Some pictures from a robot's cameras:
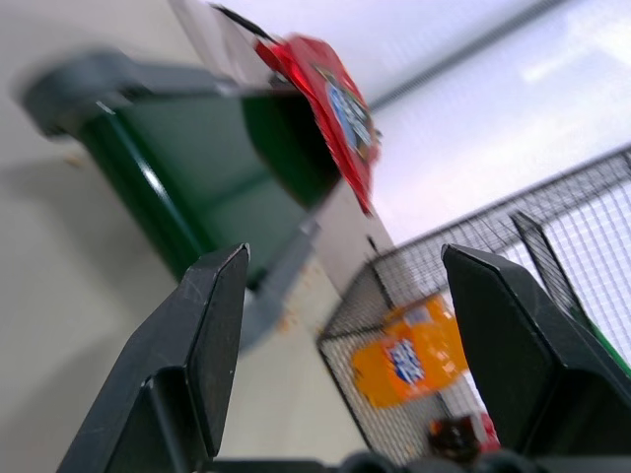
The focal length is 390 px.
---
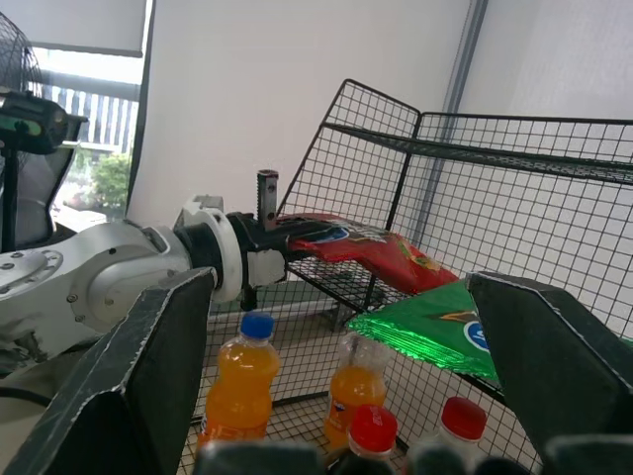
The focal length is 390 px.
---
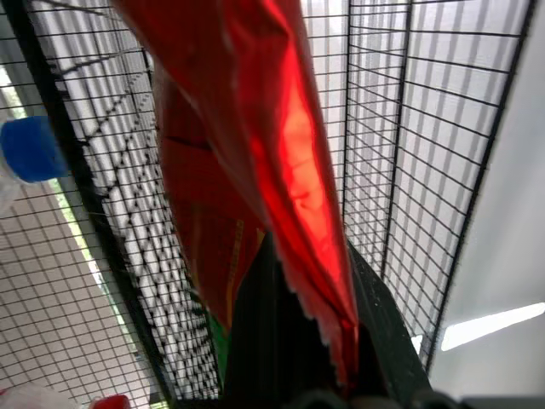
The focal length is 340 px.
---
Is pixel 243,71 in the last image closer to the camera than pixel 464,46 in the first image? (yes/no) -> yes
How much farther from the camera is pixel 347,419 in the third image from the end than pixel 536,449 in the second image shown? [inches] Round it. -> 10 inches
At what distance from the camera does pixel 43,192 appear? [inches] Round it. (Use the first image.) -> approx. 7 inches
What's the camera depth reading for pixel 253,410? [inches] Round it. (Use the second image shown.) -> approx. 14 inches
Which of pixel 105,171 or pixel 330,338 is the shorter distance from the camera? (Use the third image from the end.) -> pixel 105,171
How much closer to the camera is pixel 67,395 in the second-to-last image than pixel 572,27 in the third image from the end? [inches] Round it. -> 29 inches
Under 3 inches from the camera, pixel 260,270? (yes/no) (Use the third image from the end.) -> no
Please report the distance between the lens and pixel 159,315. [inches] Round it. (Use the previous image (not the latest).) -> approx. 3 inches
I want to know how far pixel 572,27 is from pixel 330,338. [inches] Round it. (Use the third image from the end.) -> approx. 33 inches
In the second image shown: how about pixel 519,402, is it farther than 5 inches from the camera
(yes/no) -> no
